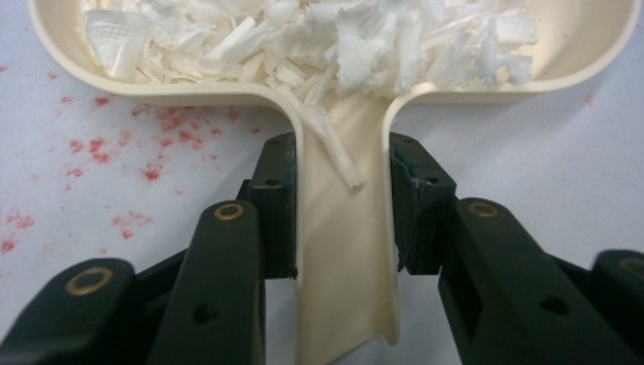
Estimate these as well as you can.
Who's closer to the camera, the spot at column 464, row 215 or the spot at column 406, row 126? -> the spot at column 464, row 215
Can you tell how far the spot at column 394, row 304 is from the camera? -> 91 millimetres
How much is the distance from the spot at column 5, row 190 to the spot at column 464, row 215? -> 143 millimetres
Which one is deeper in the image, the spot at column 202, row 29 or the spot at column 97, row 189? -> the spot at column 97, row 189
Camera distance of the spot at column 5, row 190? -> 111 millimetres
Distance of the spot at column 614, row 143 from the lens? -> 110 millimetres
I need the actual distance from the spot at column 394, row 304 to the spot at column 614, row 143, not the on-screen one. -> 93 millimetres
